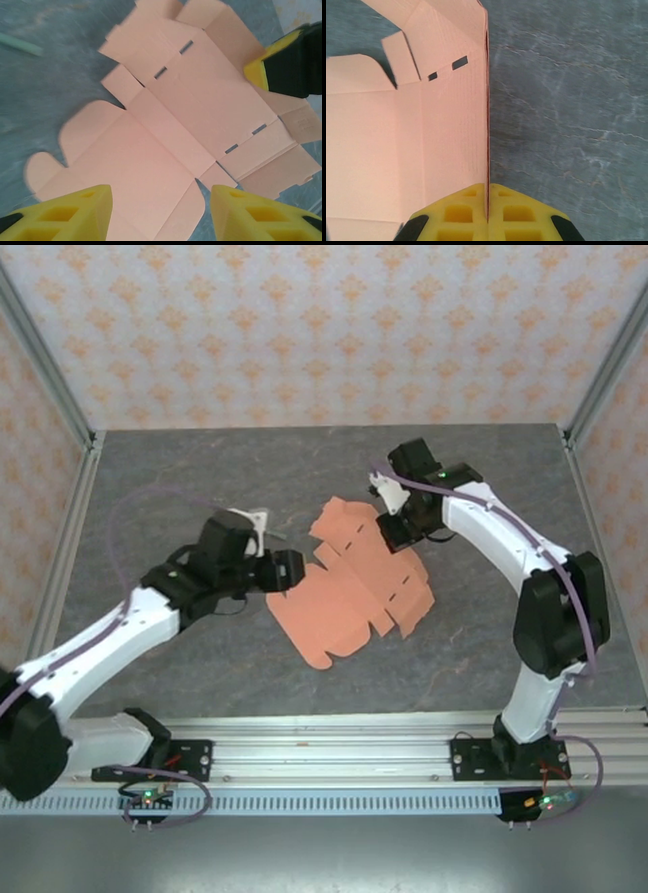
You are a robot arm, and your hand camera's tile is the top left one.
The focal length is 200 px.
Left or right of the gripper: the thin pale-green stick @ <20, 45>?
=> To line up with the thin pale-green stick @ <20, 45>, the gripper must shift left.
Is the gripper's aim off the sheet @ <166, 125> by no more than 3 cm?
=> no
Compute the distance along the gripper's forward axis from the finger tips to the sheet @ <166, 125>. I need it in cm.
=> The along-axis distance from the fingertips to the sheet @ <166, 125> works out to 17.0 cm.
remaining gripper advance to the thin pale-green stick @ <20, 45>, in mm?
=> The remaining forward travel before the fingers are even with the thin pale-green stick @ <20, 45> is 171 mm.
